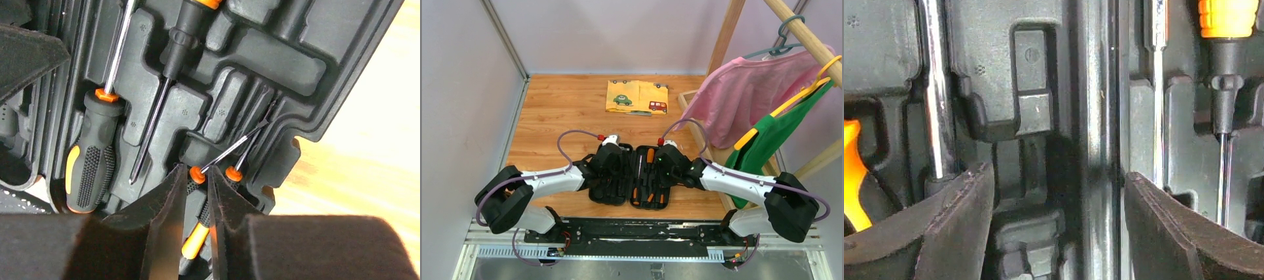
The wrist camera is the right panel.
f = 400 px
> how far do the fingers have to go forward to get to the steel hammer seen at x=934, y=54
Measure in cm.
1.8
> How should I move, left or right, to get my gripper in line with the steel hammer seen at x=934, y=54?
left
